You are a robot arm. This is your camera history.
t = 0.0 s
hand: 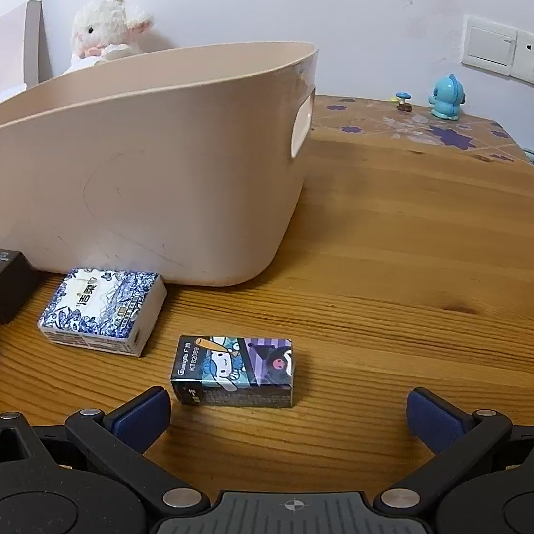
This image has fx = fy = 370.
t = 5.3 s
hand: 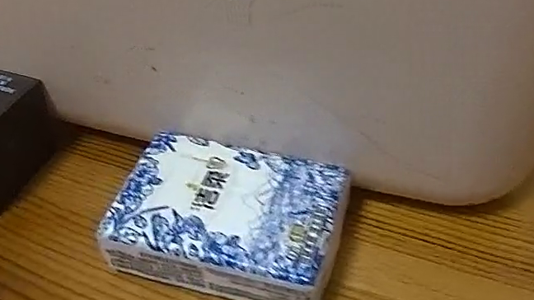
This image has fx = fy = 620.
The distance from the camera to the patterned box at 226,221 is 167 millimetres.
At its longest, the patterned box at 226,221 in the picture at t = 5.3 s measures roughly 66 millimetres.
